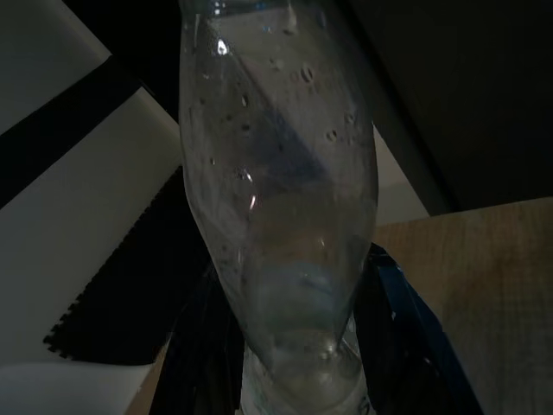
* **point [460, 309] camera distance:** 28 cm
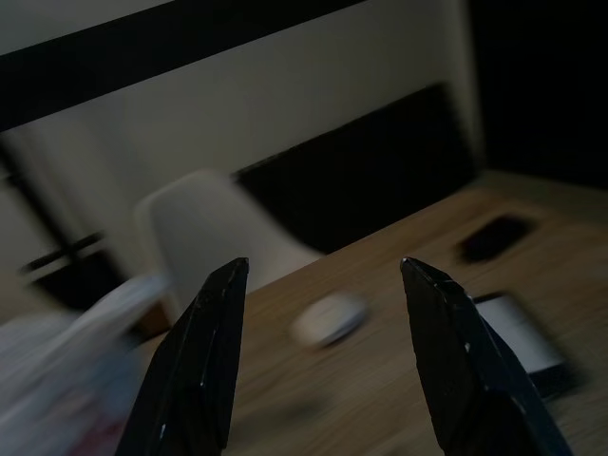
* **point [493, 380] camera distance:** 7 cm
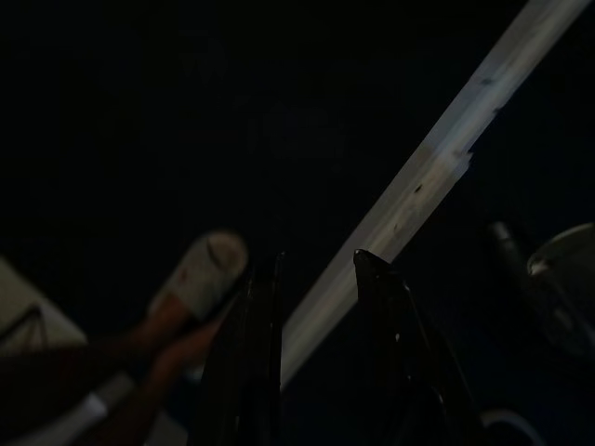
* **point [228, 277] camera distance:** 69 cm
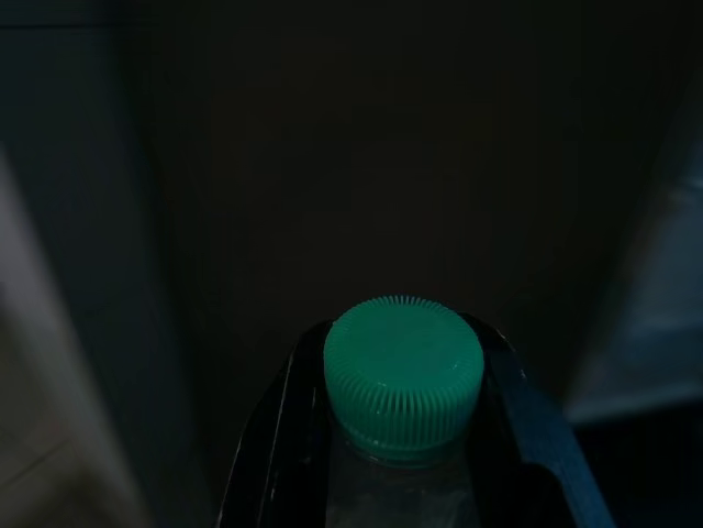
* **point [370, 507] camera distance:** 7 cm
